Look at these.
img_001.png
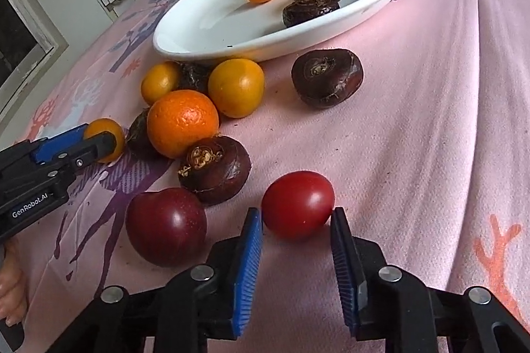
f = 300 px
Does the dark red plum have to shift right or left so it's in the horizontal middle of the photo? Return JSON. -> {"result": "right"}
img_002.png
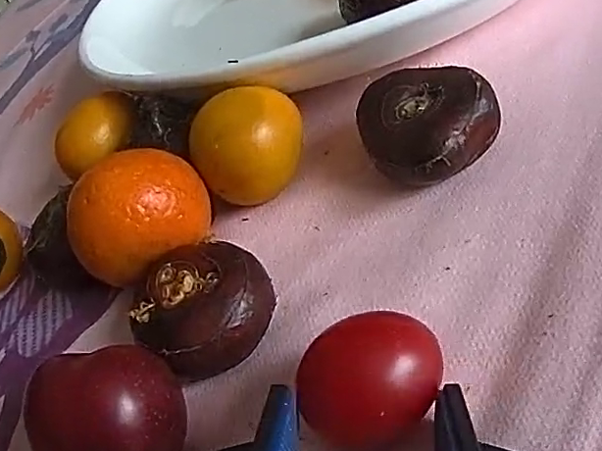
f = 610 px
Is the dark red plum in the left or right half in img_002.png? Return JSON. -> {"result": "left"}
